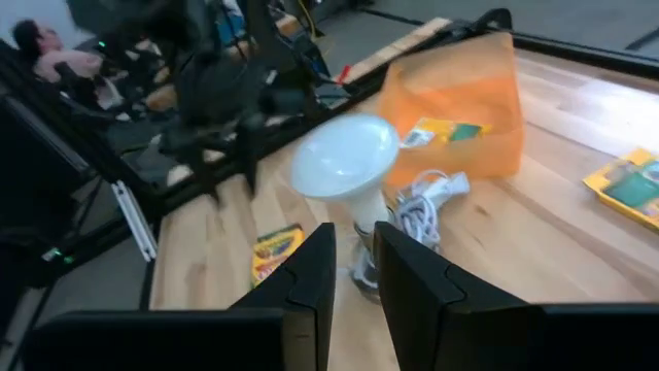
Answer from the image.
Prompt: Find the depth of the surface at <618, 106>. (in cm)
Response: approx. 40.1 cm

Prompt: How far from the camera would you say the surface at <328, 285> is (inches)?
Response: approx. 3.0 in

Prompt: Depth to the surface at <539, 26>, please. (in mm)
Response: approx. 2234 mm

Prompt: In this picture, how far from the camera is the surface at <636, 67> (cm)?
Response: approx. 42.5 cm

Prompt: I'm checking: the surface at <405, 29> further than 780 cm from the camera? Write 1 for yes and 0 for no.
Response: 0

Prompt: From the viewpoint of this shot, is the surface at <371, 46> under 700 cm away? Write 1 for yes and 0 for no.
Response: 1

